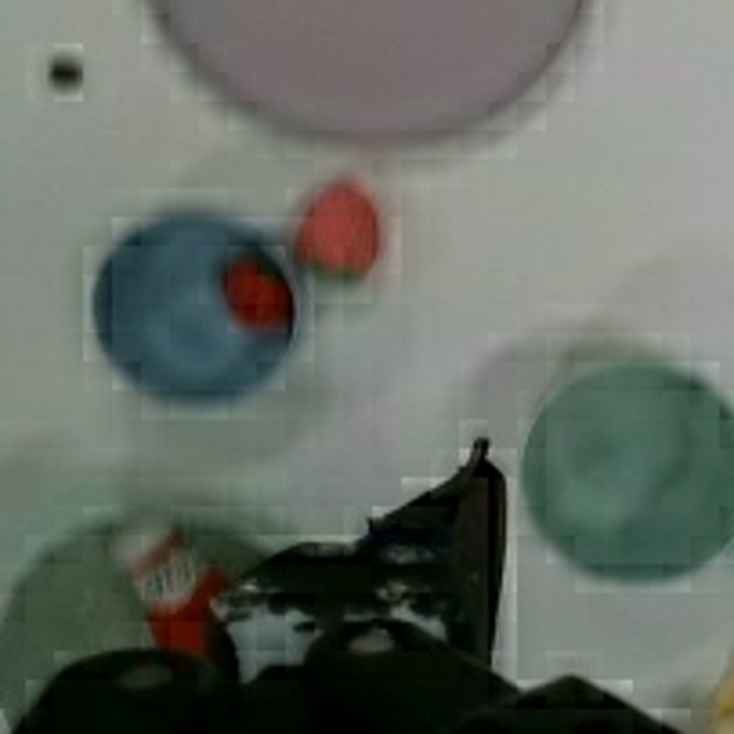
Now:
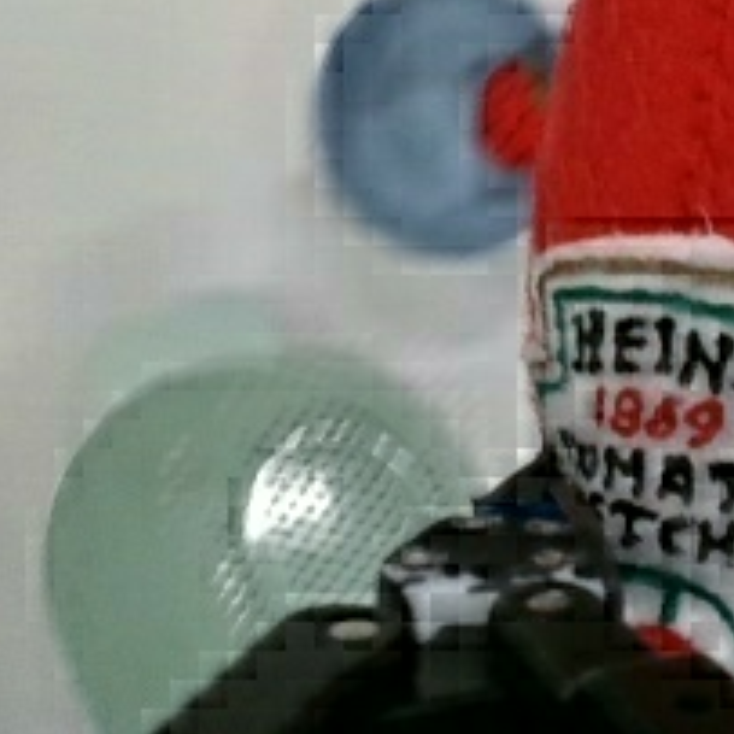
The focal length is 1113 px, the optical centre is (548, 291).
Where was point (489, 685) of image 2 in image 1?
on the gripper
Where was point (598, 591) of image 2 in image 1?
on the gripper
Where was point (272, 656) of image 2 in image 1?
on the gripper
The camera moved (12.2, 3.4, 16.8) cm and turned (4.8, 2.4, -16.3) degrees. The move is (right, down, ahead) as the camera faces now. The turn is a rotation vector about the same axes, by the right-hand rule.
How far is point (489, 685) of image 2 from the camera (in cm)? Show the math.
Same point in image 1: it moves with the camera, so can't triangulate
Depth ≈ 10.5 cm
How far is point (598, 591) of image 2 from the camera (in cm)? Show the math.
Same point in image 1: it moves with the camera, so can't triangulate
Depth ≈ 11.4 cm
